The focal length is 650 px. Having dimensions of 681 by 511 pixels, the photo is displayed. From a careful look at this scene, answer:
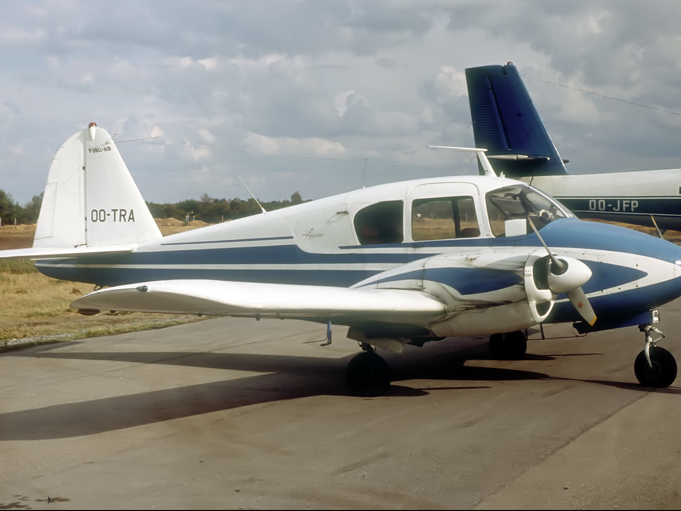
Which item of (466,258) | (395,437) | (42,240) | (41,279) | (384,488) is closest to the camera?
(384,488)

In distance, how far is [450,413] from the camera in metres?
7.04

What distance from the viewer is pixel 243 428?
6832 mm

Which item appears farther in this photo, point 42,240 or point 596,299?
point 42,240

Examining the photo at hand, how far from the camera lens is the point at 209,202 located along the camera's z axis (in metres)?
33.4

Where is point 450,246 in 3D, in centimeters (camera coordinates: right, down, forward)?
(145, -11, 849)

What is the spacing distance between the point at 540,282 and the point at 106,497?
194 inches

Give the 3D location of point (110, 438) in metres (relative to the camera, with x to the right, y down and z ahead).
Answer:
(-2.34, 1.87, 6.60)

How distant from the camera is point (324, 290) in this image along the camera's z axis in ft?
24.6

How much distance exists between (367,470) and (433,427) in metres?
1.35

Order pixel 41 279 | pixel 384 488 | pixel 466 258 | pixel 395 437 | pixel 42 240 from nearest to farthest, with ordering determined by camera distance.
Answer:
pixel 384 488, pixel 395 437, pixel 466 258, pixel 42 240, pixel 41 279

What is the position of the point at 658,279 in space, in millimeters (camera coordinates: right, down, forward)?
(3714, 278, 7532)

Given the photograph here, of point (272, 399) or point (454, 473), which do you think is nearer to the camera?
point (454, 473)

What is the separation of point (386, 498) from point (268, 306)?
8.04ft

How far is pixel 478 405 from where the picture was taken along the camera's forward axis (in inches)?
287

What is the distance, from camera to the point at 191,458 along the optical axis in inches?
232

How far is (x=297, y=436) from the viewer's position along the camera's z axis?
6451mm

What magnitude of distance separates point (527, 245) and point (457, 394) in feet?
6.69

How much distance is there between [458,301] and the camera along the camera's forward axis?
299 inches

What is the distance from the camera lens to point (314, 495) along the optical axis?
193 inches

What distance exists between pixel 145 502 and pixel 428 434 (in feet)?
9.01

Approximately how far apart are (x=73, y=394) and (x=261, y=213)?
3.82 meters

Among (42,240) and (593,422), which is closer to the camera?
(593,422)
